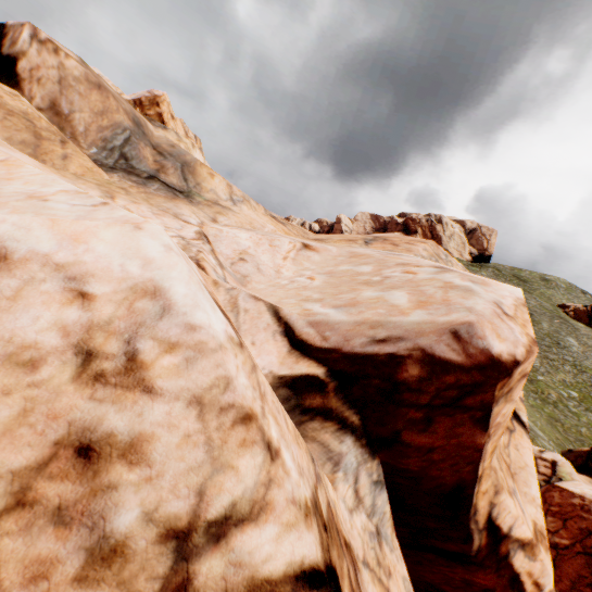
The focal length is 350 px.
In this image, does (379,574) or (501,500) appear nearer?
(379,574)

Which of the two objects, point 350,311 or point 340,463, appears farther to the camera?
point 350,311

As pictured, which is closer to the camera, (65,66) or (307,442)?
(307,442)

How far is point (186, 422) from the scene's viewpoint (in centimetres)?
316

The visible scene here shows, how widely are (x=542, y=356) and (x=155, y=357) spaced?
191 ft

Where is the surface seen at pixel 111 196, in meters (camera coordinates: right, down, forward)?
(-4.72, -2.53, 8.95)

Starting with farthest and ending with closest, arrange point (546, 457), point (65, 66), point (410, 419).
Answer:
1. point (546, 457)
2. point (65, 66)
3. point (410, 419)

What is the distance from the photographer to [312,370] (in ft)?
19.8

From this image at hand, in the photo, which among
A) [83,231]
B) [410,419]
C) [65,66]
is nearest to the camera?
[83,231]

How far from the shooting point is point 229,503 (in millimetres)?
3036

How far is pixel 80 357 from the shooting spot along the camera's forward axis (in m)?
2.99

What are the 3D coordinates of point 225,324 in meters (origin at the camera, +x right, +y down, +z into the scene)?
(-0.82, 0.34, 4.04)

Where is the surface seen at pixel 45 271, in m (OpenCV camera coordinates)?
(-2.28, -0.22, 3.16)

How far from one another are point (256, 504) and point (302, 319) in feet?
12.8

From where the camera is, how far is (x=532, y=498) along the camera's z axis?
347 inches

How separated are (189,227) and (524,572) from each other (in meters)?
11.1

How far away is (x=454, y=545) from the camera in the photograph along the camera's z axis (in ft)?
22.4

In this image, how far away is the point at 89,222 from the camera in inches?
140

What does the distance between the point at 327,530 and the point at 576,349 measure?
6472cm

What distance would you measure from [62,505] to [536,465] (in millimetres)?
28643

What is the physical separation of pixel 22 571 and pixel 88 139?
41.1 feet

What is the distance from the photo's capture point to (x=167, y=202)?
10357mm

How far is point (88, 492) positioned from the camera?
266 cm
